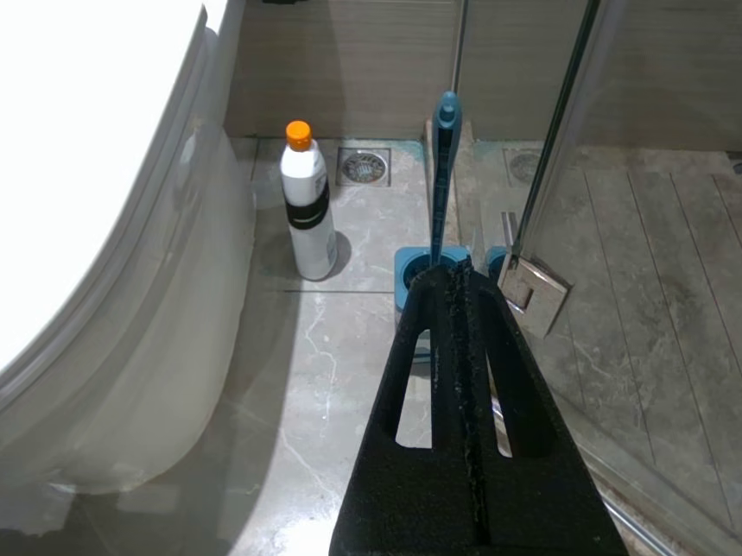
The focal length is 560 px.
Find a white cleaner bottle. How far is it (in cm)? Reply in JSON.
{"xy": [305, 184], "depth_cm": 69.7}
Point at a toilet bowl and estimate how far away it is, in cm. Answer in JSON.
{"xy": [40, 326], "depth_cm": 33.5}
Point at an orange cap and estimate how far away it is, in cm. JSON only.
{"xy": [297, 130], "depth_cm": 66.6}
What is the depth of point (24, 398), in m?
0.350
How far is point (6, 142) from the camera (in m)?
0.440
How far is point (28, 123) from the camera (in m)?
0.450
